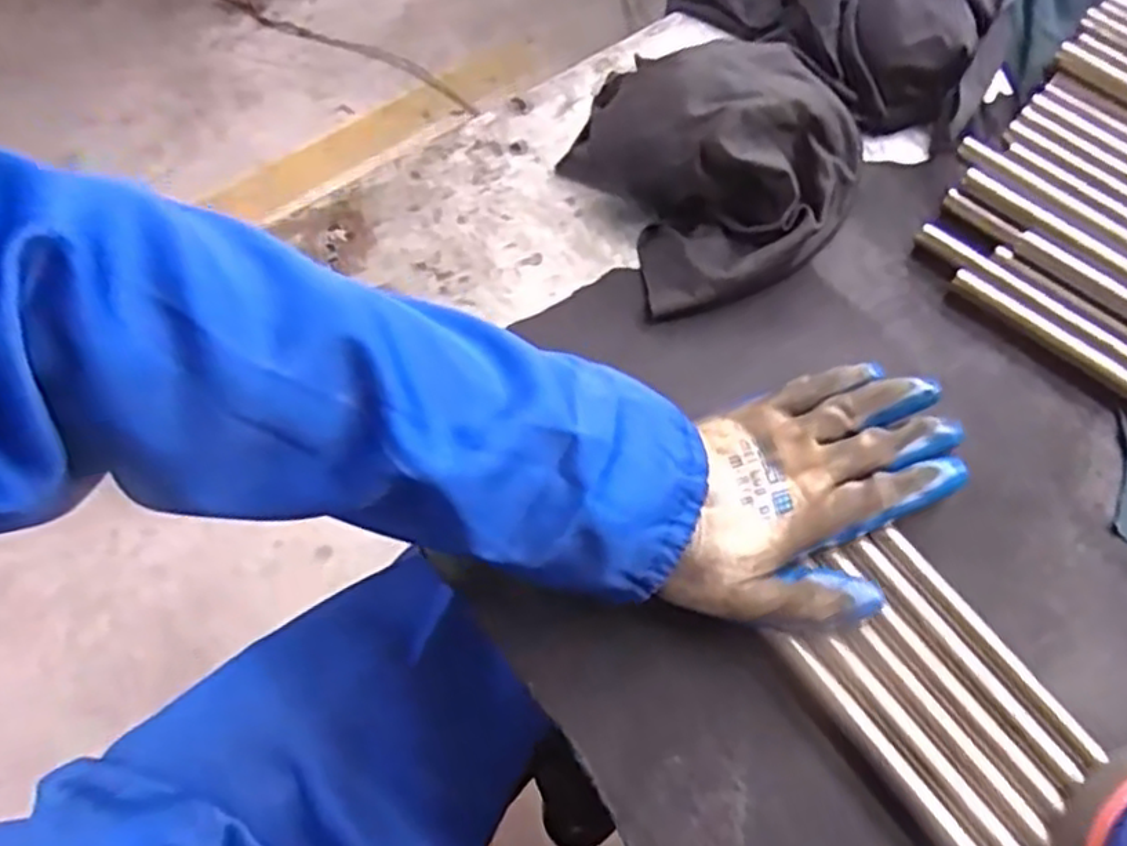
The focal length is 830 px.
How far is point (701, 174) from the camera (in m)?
0.447
